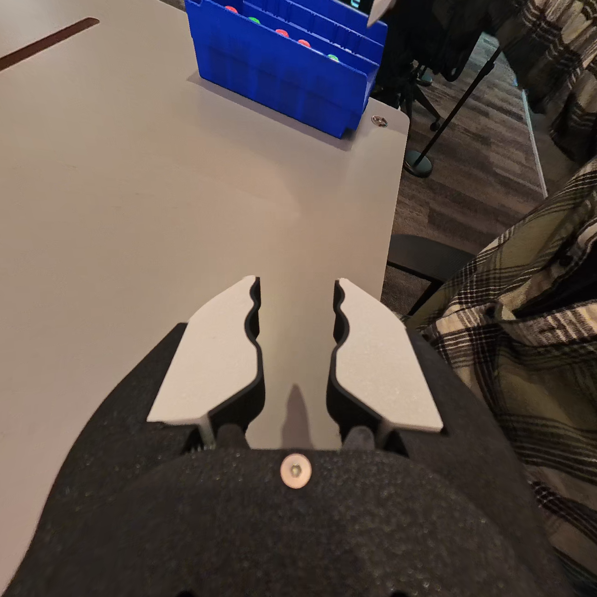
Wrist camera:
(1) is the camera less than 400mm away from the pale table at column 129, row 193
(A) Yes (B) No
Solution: A
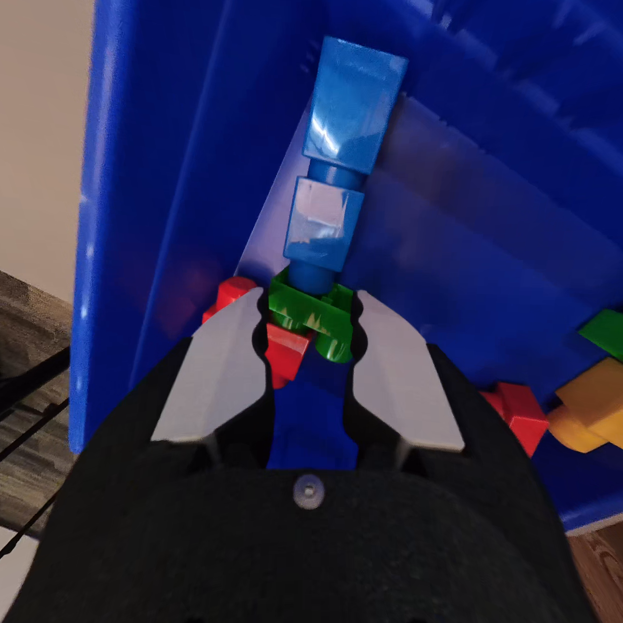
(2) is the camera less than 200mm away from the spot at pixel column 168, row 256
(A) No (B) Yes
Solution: B
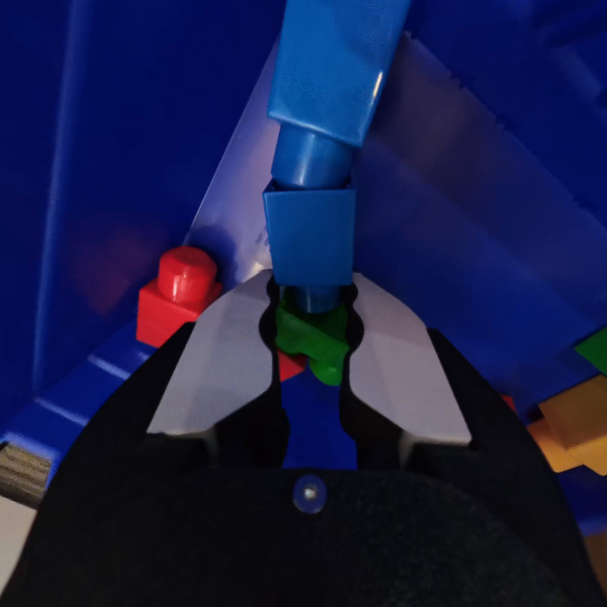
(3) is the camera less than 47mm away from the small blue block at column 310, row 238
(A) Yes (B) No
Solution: B
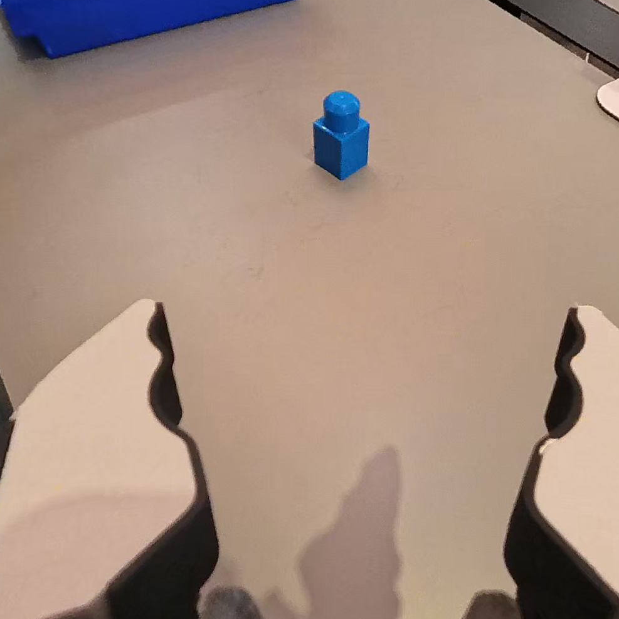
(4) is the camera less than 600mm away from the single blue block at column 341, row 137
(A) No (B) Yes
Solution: B
